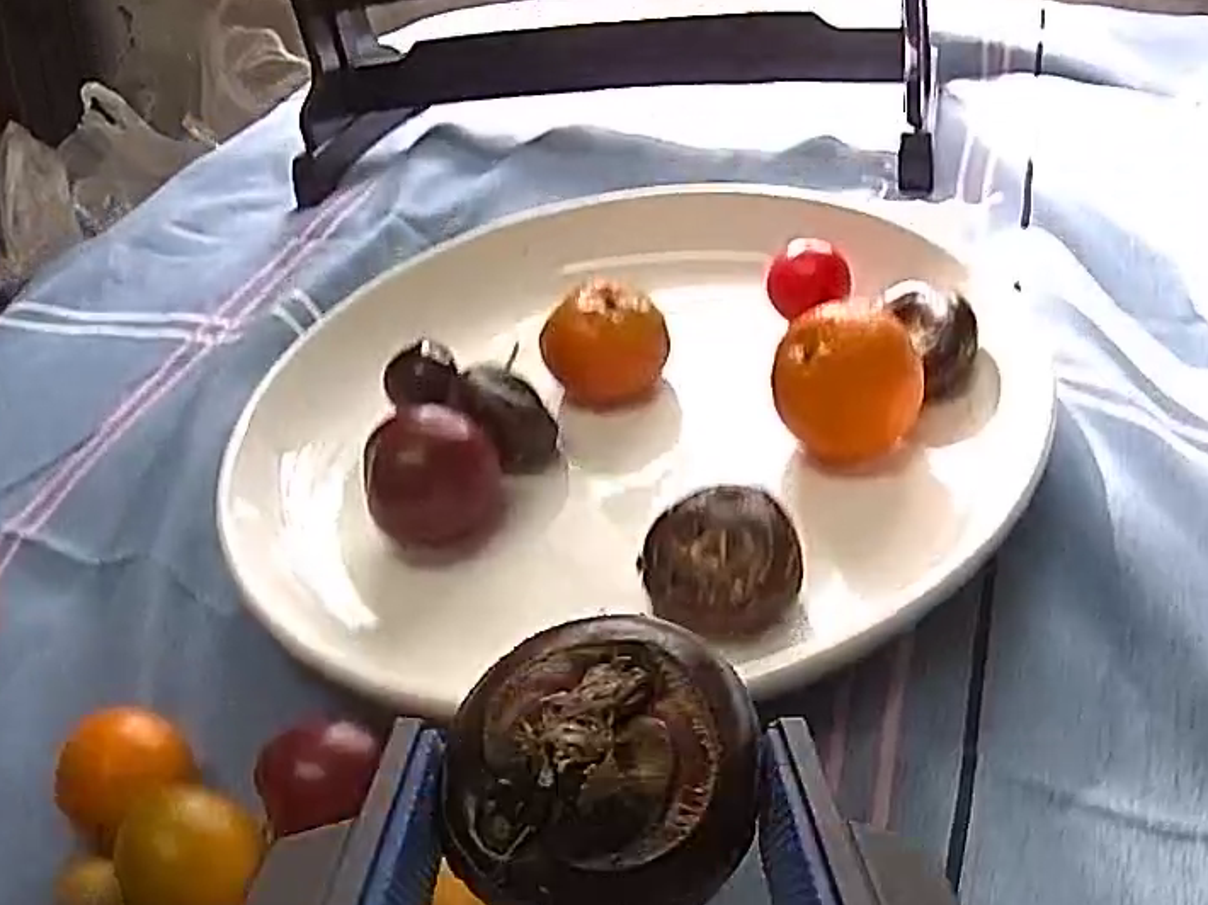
Sorting the image centre and the white plate at (404,628) by x descending, which comes first, the object or the centre?
Answer:
the centre
In a pixel editor, which arrow, left or right, would you hold to drag a marker placed on the dark wrinkly fruit at (497,397) over to the orange at (848,381)?
Answer:
right
Suppose the dark wrinkly fruit at (497,397) slid a tiny bit right within the picture. Would its on-screen distance from the orange at (848,381) grow?
Answer:
no
